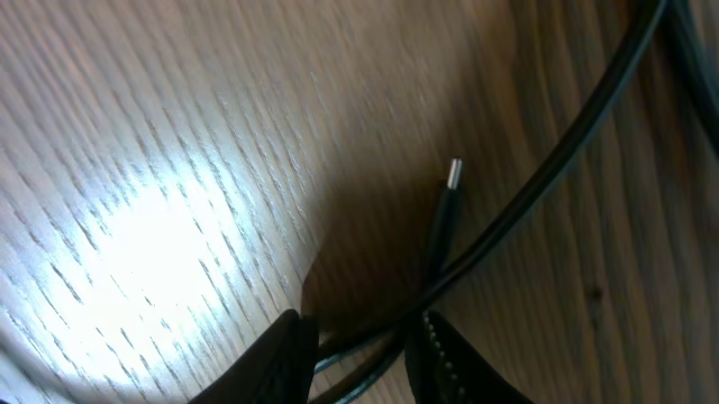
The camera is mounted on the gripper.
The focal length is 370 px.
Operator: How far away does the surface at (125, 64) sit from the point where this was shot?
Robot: Estimated at 84 millimetres.
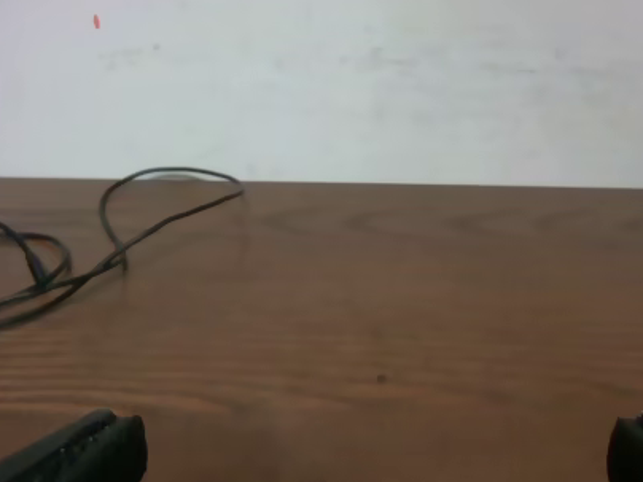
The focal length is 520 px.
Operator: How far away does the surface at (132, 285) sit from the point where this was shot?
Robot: Estimated at 436 millimetres.
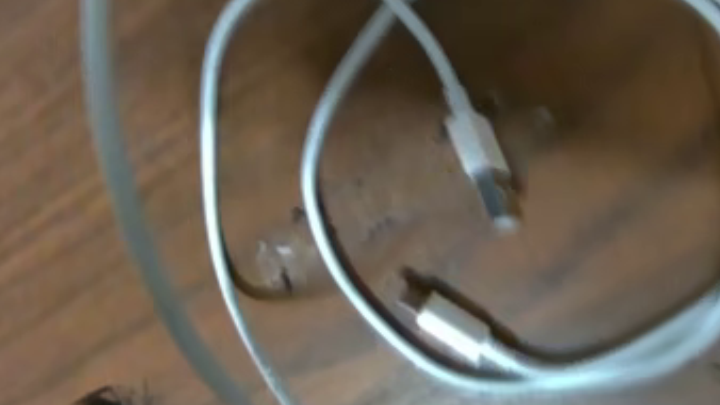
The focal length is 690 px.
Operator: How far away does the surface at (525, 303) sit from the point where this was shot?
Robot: Estimated at 164 millimetres.
